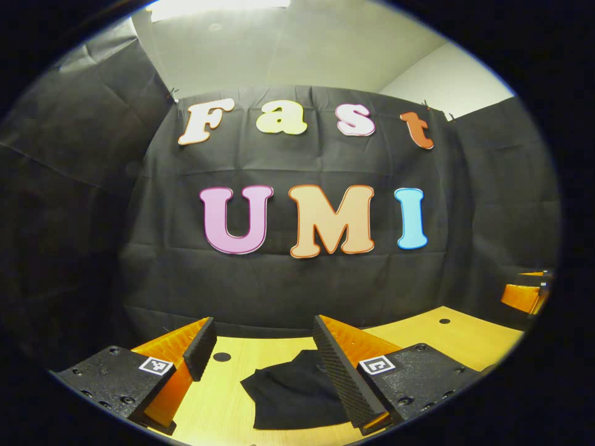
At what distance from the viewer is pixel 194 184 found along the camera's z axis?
73.5cm

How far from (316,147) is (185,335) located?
0.809 m

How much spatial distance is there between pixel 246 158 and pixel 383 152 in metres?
0.590

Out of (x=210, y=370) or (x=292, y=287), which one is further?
(x=292, y=287)

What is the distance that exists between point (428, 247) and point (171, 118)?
1.480 metres

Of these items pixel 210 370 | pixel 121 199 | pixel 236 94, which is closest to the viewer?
pixel 210 370

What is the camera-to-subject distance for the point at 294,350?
19.02 inches

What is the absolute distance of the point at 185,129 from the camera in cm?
78.8

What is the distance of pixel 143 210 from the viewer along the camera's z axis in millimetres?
672

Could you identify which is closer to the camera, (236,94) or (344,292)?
(344,292)

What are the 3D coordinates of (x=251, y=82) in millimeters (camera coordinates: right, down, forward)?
(-239, -1025, 927)

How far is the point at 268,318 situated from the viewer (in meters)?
0.671

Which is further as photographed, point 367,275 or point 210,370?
point 367,275

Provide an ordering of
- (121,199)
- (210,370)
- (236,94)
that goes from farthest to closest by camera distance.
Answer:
(236,94)
(121,199)
(210,370)

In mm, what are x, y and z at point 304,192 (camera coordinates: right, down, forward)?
(28, -125, 716)

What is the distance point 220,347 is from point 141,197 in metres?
0.784

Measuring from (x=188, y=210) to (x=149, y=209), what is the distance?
8.05 inches

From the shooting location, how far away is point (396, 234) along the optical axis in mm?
731

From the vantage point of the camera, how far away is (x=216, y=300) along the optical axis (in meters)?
0.655

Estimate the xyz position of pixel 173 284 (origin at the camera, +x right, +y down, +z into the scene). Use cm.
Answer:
(-49.1, 28.8, 64.4)

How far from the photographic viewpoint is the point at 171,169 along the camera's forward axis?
747mm

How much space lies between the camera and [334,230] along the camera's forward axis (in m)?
0.710

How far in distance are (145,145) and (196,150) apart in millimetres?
283
